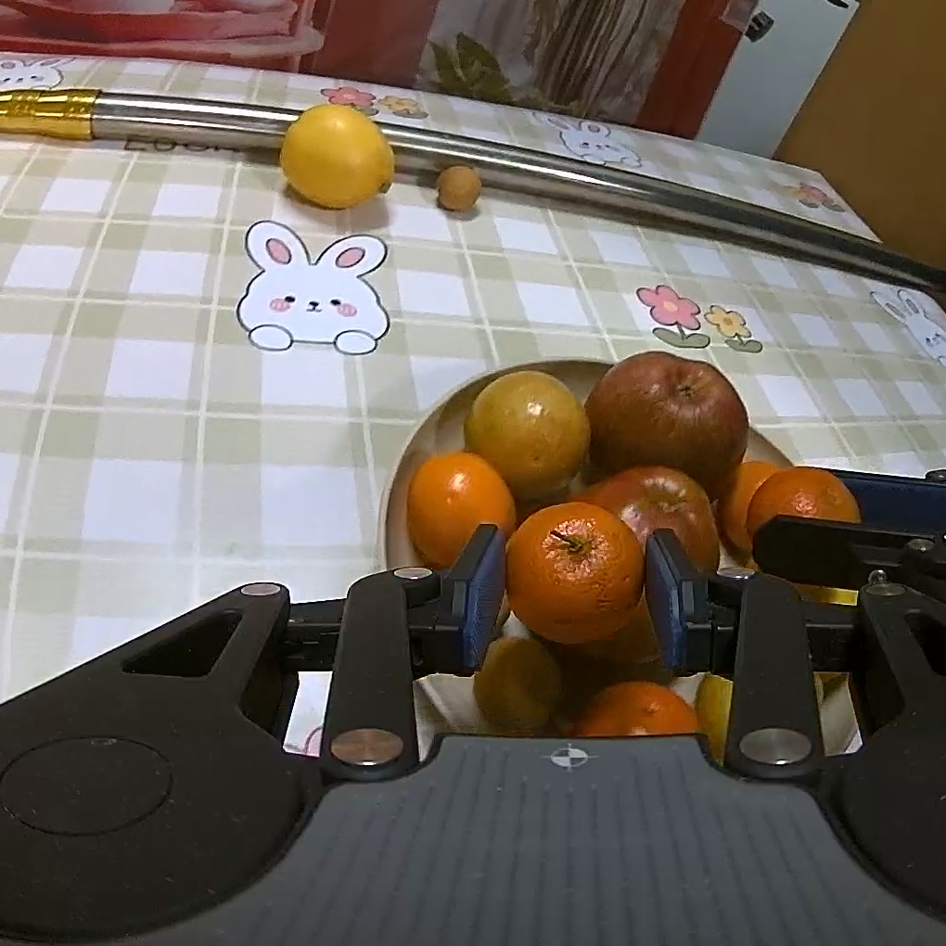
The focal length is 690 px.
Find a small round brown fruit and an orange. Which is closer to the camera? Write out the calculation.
Small round brown fruit: at (457, 187), depth: about 38.2 cm
Orange: at (457, 493), depth: about 21.0 cm
Comparison: 21.0 < 38.2
Closer to the camera: orange
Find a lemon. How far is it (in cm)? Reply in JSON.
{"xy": [334, 150], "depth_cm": 32.3}
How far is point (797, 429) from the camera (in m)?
0.364
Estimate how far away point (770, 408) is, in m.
0.370
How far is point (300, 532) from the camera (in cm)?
21.9
